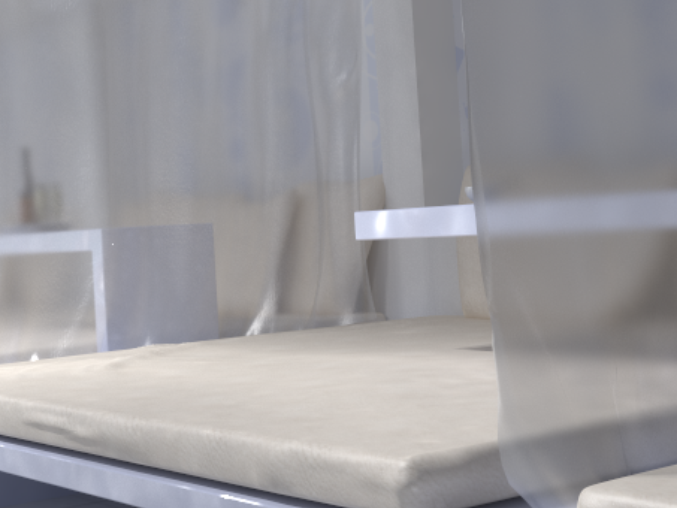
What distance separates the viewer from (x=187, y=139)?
4.09 metres

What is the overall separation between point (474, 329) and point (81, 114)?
1300 millimetres

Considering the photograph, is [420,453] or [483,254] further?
[420,453]

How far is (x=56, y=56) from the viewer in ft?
12.5

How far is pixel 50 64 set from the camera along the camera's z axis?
12.5 feet

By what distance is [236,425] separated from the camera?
222 cm

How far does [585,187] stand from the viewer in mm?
1879

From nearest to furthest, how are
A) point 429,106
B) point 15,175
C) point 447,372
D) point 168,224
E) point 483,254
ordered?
point 483,254 < point 447,372 < point 15,175 < point 168,224 < point 429,106

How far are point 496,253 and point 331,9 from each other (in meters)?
2.90

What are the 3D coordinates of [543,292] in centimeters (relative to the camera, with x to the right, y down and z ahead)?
(27, 5, 183)

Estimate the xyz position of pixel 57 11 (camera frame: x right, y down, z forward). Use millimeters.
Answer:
(-823, -713, 3804)

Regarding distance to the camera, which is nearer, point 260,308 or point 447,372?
point 447,372

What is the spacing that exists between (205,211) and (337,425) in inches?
80.3

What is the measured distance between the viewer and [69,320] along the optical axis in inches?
150

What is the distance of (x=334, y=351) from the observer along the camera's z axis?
3.38 metres

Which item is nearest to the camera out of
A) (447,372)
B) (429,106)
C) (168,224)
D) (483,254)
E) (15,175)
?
(483,254)

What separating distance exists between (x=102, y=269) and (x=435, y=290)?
1292mm

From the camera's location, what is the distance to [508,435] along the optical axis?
1.72 metres

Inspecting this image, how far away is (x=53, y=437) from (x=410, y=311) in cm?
229

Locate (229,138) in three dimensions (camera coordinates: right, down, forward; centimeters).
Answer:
(-34, -37, 417)

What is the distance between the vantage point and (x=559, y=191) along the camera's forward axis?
6.10 feet

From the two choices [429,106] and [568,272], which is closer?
[568,272]

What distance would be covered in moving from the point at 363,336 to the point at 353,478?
6.16 feet
